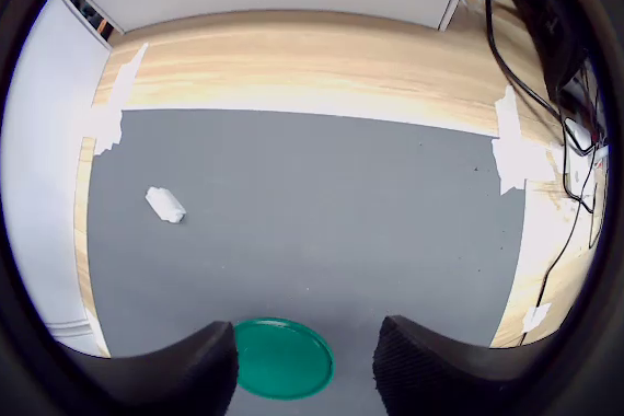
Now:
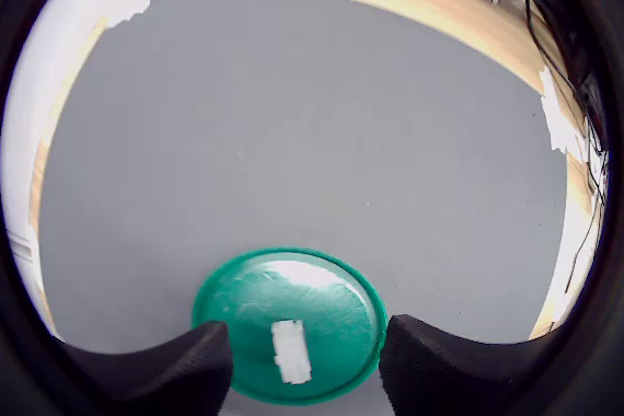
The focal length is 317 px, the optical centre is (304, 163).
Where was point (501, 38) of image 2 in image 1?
[444, 86]
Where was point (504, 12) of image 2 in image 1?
[453, 36]
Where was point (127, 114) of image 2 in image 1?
[145, 242]
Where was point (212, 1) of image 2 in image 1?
[170, 136]
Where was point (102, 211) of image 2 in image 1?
[151, 304]
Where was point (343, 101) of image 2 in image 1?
[281, 223]
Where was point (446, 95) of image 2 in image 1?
[366, 194]
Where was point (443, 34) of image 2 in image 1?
[368, 121]
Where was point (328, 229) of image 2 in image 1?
[286, 305]
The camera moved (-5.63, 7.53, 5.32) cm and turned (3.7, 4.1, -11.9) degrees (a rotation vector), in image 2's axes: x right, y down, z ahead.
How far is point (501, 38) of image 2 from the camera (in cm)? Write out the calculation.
In image 1: (444, 86)
Lens distortion: too large to triangulate
Estimated depth ≈ 16.4 cm
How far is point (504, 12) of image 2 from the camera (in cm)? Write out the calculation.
In image 1: (453, 36)
Lens distortion: too large to triangulate
Estimated depth ≈ 17.8 cm
